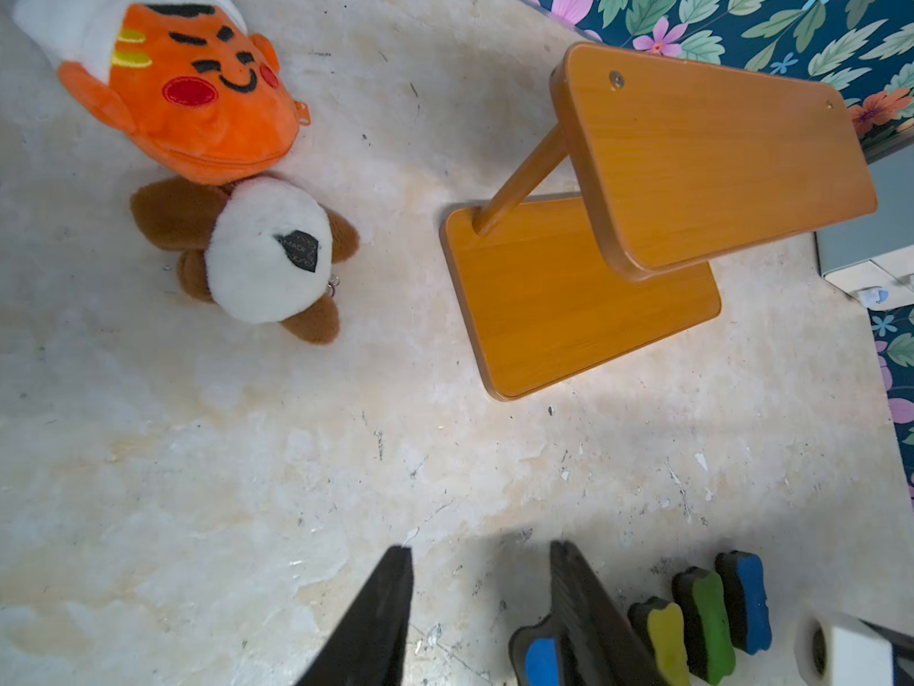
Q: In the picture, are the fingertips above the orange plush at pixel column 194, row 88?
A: No.
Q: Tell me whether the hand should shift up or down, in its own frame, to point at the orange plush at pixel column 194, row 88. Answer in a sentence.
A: In the tool frame, the vertical direction toward the orange plush at pixel column 194, row 88 is up.
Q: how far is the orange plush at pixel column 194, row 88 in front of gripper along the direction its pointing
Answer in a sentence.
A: Along where the gripper points, the separation between its tips and the orange plush at pixel column 194, row 88 is 13.9 cm.
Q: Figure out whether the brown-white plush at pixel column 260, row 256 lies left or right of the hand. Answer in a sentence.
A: From the hand's current position, the brown-white plush at pixel column 260, row 256 is to the left.
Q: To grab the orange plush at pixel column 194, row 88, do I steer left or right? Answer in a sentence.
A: Measured against the claw, the orange plush at pixel column 194, row 88 lies left.
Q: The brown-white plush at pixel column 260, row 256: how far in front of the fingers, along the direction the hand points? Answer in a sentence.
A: The axial distance from the jaws to the brown-white plush at pixel column 260, row 256 is 12.6 cm.
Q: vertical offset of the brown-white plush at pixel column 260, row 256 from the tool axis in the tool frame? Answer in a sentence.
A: The gripper's vertical error to the brown-white plush at pixel column 260, row 256, expressed in its own frame, is 3.9 cm up.
